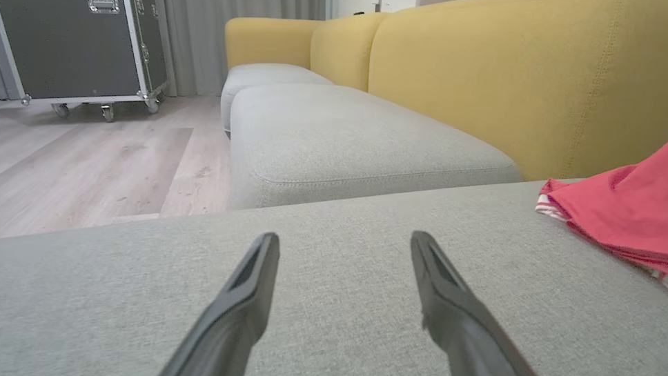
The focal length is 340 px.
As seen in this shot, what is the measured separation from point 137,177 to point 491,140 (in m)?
1.31

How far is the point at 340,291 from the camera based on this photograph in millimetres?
217

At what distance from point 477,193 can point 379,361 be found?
29.9 cm

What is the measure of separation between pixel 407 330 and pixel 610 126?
2.174 feet

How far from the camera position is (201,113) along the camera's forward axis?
2.54m

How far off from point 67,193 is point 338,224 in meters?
1.33

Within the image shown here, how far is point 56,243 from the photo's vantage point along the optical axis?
28.5 cm

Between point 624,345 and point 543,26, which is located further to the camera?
point 543,26

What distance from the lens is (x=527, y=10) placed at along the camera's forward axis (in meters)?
0.73

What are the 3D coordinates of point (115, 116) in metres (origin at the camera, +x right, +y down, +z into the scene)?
(-1.519, -0.499, 2.395)

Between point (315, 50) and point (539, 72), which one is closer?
point (539, 72)

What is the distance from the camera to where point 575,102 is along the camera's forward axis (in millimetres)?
611

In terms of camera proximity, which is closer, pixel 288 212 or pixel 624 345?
pixel 624 345

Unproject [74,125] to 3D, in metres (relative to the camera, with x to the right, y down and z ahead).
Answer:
(-1.625, -0.393, 2.138)

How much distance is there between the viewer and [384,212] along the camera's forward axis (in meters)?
0.34

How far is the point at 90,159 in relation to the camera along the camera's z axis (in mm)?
1568

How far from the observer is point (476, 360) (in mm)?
62
